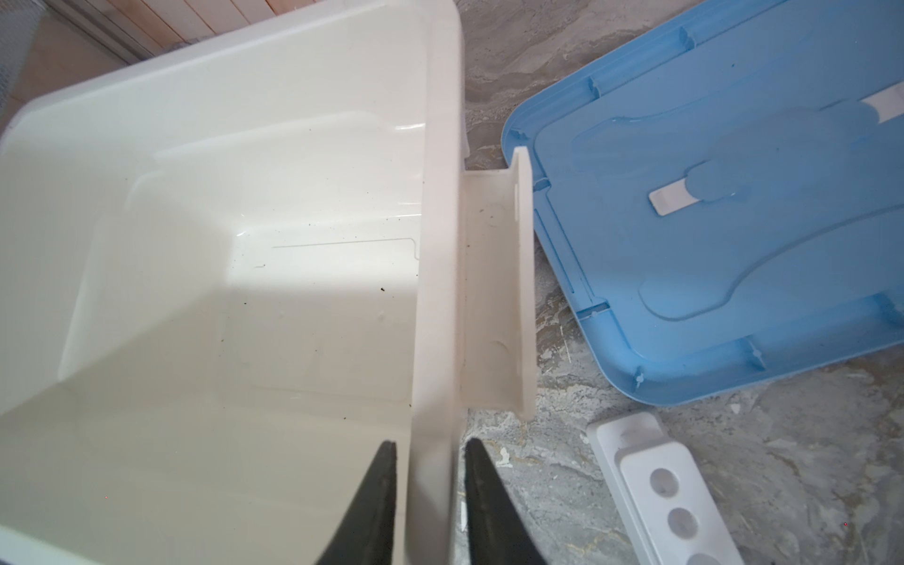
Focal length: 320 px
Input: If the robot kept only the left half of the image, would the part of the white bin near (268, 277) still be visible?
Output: Yes
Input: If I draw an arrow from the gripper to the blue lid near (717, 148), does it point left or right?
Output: Right
